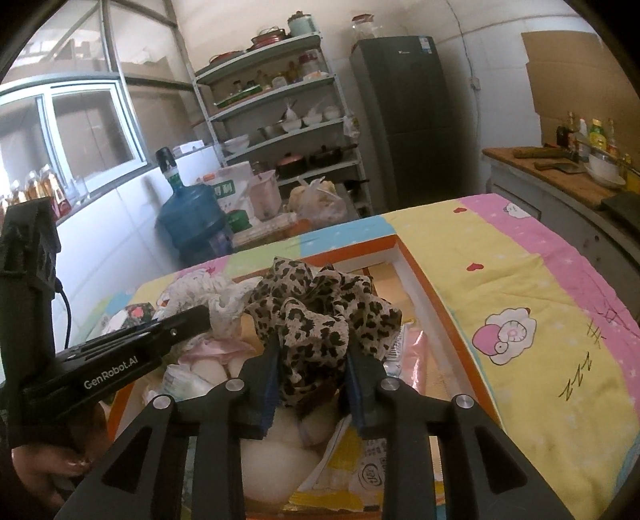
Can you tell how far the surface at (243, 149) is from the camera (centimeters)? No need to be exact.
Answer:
165 centimeters.
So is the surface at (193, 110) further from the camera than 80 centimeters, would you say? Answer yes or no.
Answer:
Yes.
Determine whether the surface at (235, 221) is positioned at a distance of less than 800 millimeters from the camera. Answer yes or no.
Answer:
No.
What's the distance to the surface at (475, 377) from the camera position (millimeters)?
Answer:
109 millimeters.
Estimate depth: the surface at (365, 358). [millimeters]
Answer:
97 millimeters.
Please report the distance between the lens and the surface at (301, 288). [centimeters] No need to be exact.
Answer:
13 centimeters.
